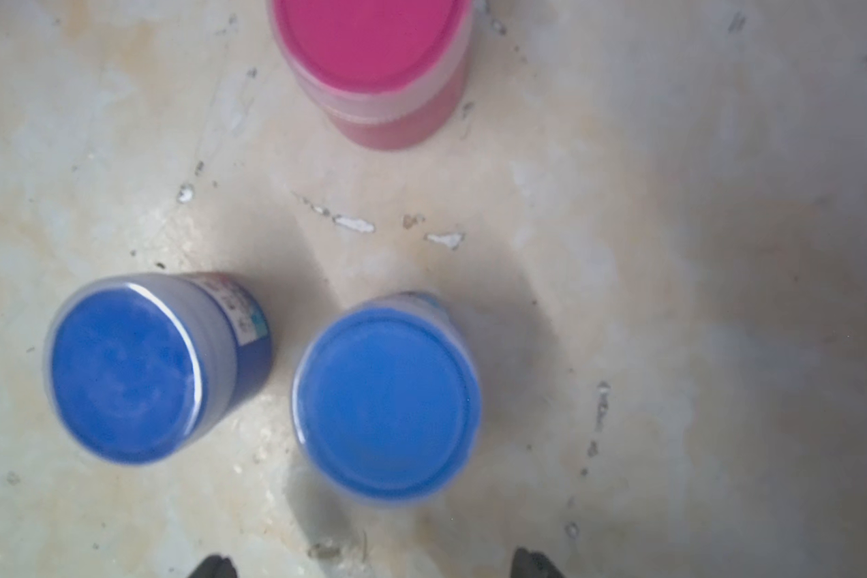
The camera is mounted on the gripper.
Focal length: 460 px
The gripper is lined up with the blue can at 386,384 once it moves 1 mm to the right and 42 mm up.
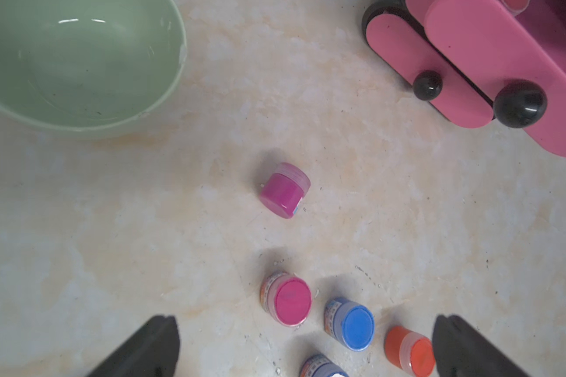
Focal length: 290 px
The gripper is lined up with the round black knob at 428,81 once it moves 145 mm to the right and 10 mm up.
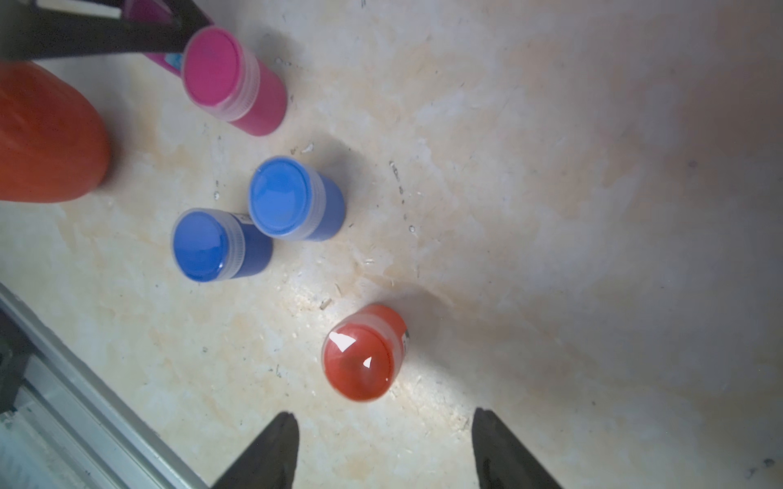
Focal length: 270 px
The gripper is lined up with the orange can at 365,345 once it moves 9 mm to the left and 10 mm up.
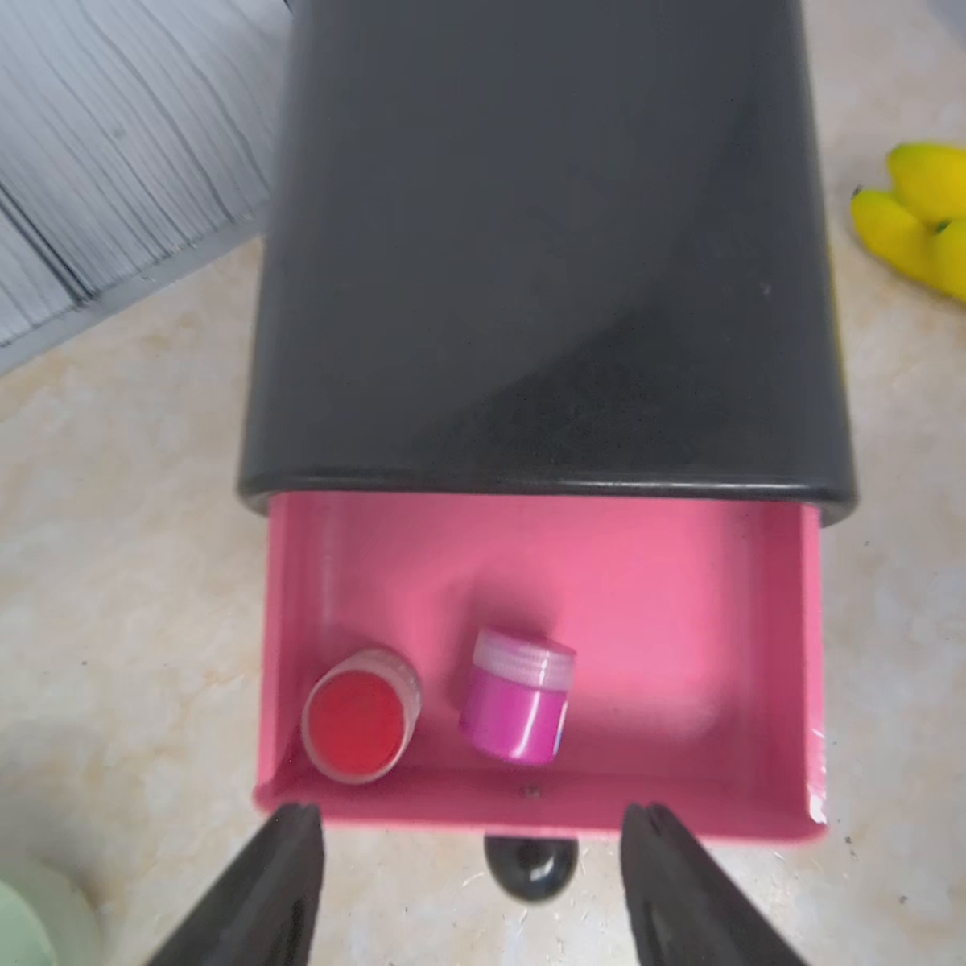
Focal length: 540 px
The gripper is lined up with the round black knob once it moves 24 mm to the right and 80 mm down.
